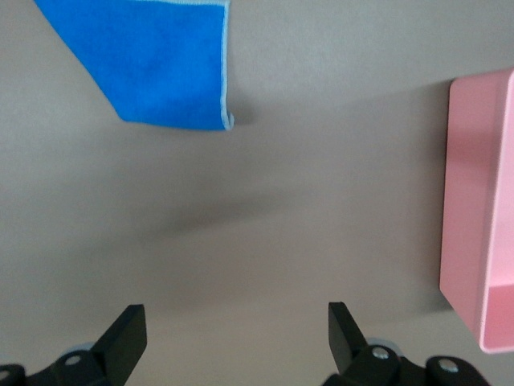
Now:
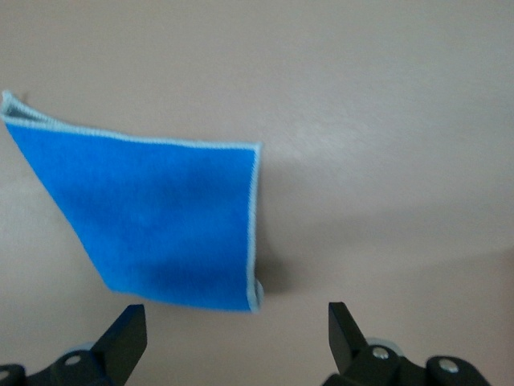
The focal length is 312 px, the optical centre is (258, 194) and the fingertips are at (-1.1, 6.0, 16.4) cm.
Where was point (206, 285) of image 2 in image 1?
[192, 111]
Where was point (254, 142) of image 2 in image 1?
[223, 0]
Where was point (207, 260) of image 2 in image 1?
[192, 93]
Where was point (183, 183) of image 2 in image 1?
[170, 33]
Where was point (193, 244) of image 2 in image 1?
[180, 81]
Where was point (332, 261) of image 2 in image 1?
[285, 98]
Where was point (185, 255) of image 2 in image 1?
[175, 89]
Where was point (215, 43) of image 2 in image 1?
out of view
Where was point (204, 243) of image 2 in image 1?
[189, 80]
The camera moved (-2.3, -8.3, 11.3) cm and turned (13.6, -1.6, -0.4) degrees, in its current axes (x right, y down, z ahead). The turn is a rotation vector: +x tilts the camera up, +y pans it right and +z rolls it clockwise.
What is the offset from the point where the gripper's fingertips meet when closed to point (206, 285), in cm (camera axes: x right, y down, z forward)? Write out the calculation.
Match in image 1: (192, 111)
Lens distortion: small
Without the rotation = (192, 111) rotated by (-13.6, 1.6, 0.4) degrees = (203, 187)
Disparity in y = 187 - 285 = -98 px
Pixels from centre = 187 - 194 = -7 px
Depth = (focal length * move down - pixels from centre * move ahead) / disparity = (312 * (-8.3) - (-7) * 11.3) / (-98) = (-2589.6 - (-79.1)) / (-98) = -2510.5 / (-98) = 25.6 cm
Right of the camera = (x - centre x) * depth / focal length = (206 - 258) * 25.6 / 312 = -4.3 cm
Down from the camera = (y - centre y) * depth / focal length = (285 - 194) * 25.6 / 312 = 7.5 cm
From the fingertips = (right, down, depth) - fingertips = (-4.3, 7.5, 25.6) - (-1.1, 6.0, 16.4) = (-3.2, 1.5, 9.2) cm
Between the fingers? no
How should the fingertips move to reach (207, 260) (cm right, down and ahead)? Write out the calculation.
Match in image 1: (192, 93)
Lens distortion: small
Without the rotation = (192, 93) rotated by (-13.6, 1.6, 0.4) degrees = (204, 170)
Disparity in y = 170 - 260 = -90 px
Pixels from centre = 170 - 194 = -24 px
Depth = (focal length * move down - pixels from centre * move ahead) / disparity = (312 * (-8.3) - (-24) * 11.3) / (-90) = (-2589.6 - (-271.2)) / (-90) = -2318.4 / (-90) = 25.8 cm
Right of the camera = (x - centre x) * depth / focal length = (207 - 258) * 25.8 / 312 = -4.2 cm
Down from the camera = (y - centre y) * depth / focal length = (260 - 194) * 25.8 / 312 = 5.5 cm
From the fingertips = (right, down, depth) - fingertips = (-4.2, 5.5, 25.8) - (-1.1, 6.0, 16.4) = (-3.1, -0.5, 9.4) cm
Between the fingers? no
